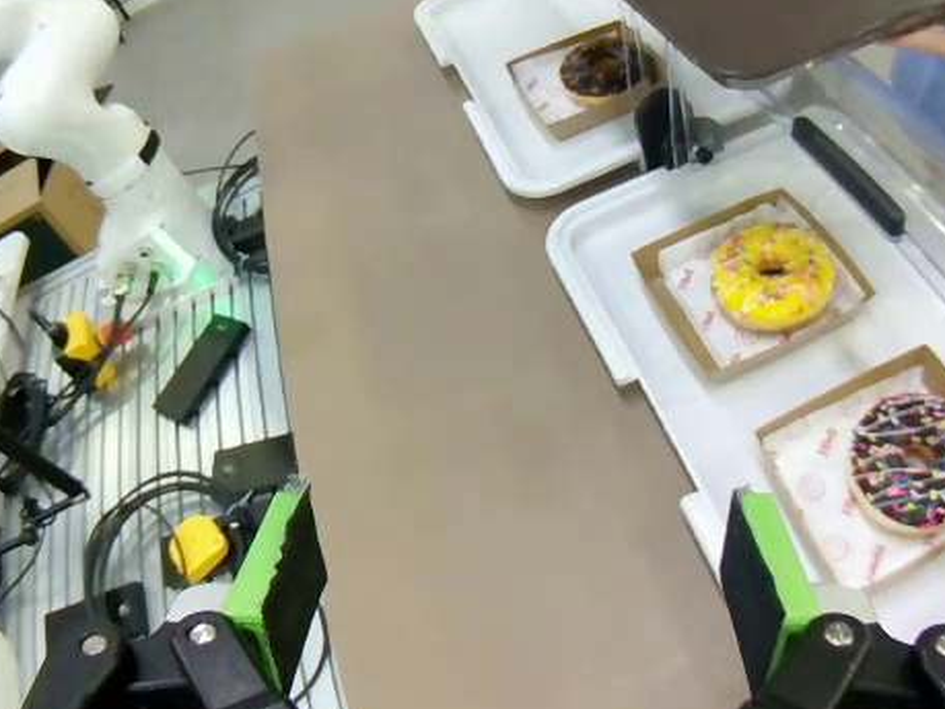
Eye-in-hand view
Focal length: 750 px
Can you estimate how wide the dark sprinkled donut located at (600, 66) actually is? Answer: 8.9 cm.
